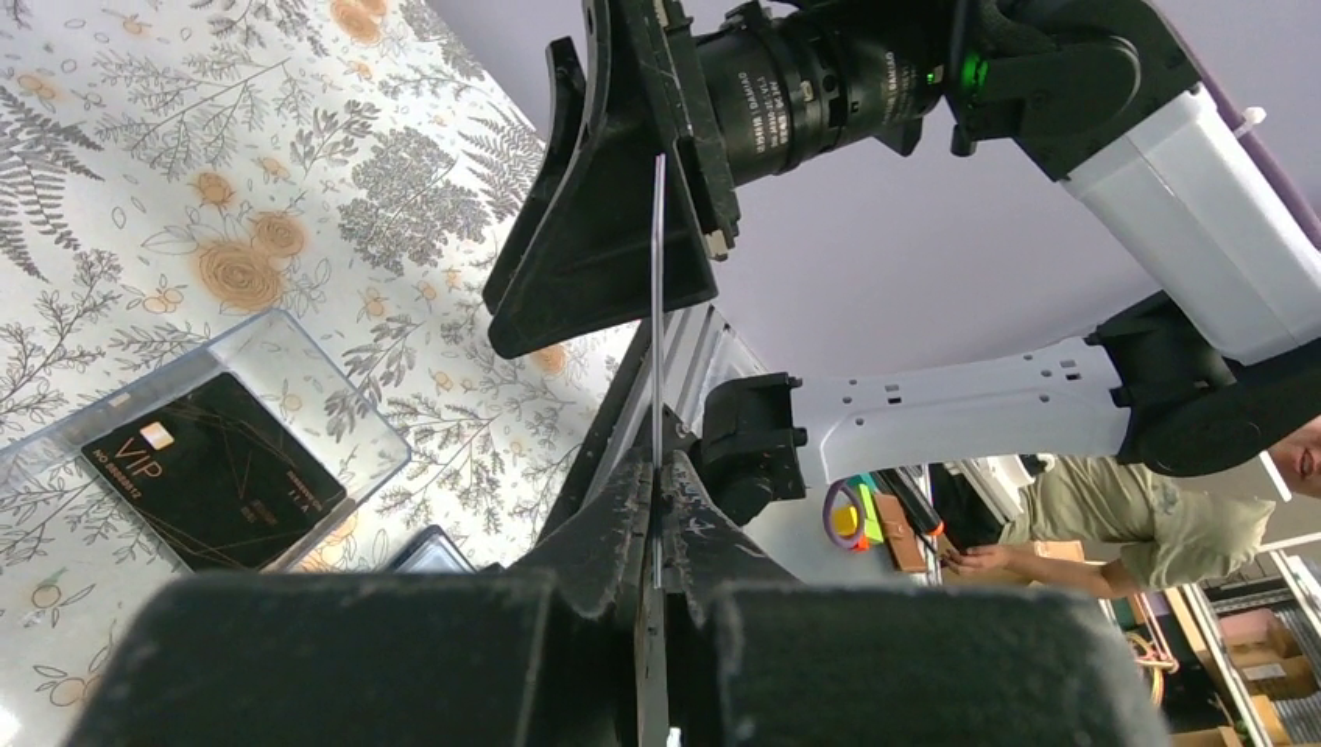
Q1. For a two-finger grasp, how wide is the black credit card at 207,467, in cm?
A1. 8.6 centimetres

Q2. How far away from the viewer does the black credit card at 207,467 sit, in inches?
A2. 12.0 inches

